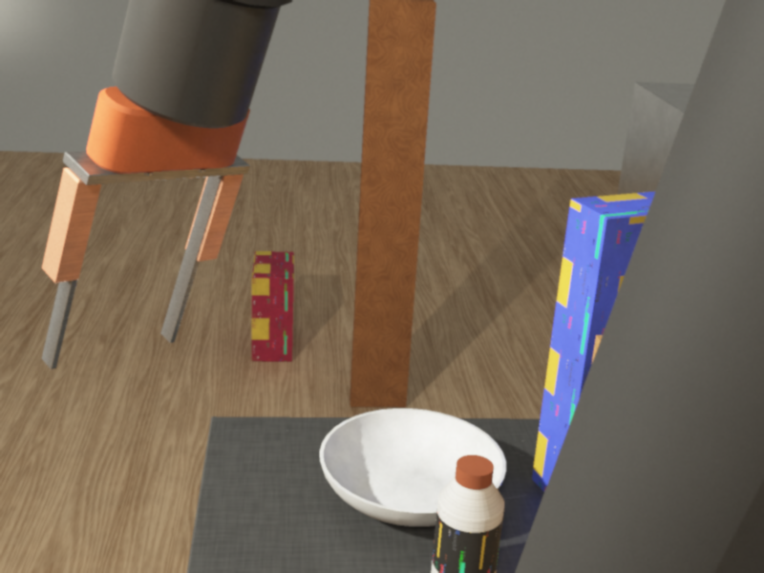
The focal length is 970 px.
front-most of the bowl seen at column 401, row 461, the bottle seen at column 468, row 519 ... bottle
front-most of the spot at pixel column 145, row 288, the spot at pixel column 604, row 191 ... spot at pixel column 145, row 288
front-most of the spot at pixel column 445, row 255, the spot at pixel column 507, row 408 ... spot at pixel column 507, row 408
